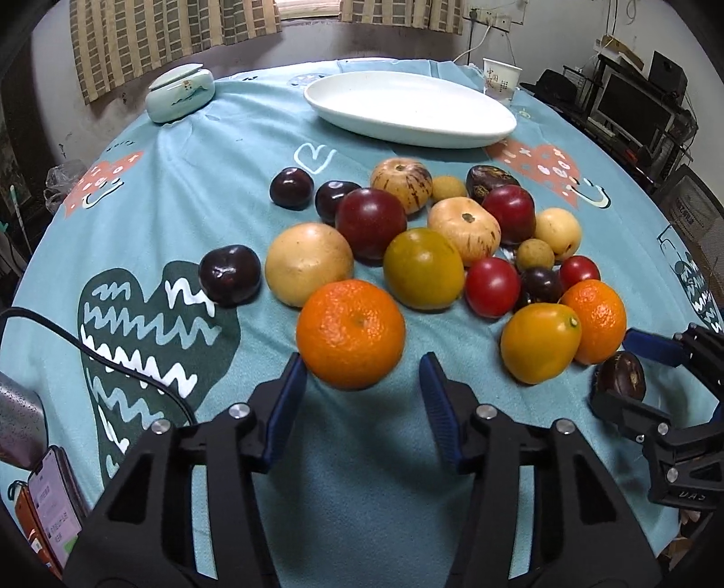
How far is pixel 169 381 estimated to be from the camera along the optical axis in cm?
11.1

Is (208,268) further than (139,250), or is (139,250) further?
(139,250)

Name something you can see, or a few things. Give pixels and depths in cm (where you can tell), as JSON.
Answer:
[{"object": "pale lidded jar", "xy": [181, 93], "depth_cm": 30.2}, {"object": "paper cup", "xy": [502, 79], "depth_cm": 32.8}, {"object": "phone", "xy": [50, 516]}, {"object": "black cable", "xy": [115, 367]}, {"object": "white oval plate", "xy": [409, 111], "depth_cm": 29.6}, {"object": "big orange", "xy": [351, 333], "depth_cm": 10.2}]

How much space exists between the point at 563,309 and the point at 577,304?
22mm

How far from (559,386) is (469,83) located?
1.897 feet

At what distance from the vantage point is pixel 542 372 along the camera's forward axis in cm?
10.1

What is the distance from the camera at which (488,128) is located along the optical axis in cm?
27.6

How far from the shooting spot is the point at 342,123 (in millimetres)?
227

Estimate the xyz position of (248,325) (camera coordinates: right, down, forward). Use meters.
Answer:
(-0.058, 0.020, 0.133)

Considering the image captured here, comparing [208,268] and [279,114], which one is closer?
[208,268]

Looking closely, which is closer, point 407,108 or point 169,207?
point 169,207

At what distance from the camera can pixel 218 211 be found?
0.604 ft

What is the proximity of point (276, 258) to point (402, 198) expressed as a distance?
86 mm

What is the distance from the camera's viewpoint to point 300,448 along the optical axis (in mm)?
101

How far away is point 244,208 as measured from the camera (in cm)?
18.6

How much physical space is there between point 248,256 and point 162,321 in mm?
67

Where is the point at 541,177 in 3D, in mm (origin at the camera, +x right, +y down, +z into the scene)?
(191, -116, 235)

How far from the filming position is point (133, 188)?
210mm
